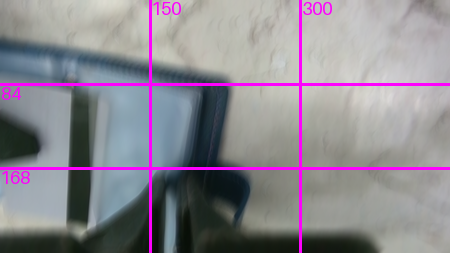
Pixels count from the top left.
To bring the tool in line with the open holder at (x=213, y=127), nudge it right.
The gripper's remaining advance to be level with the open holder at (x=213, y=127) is 0.5 inches.
